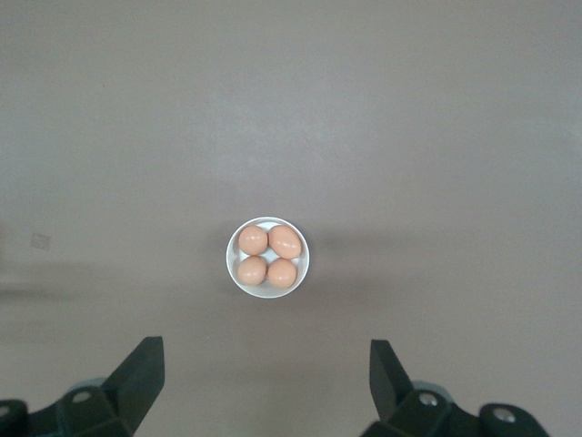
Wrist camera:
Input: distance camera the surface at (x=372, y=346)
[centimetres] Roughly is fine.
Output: approximately 14 centimetres
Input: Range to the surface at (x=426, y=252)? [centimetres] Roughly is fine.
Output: approximately 55 centimetres
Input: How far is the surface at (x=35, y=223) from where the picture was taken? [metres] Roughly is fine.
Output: approximately 0.55 metres
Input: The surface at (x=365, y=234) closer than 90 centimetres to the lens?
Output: yes
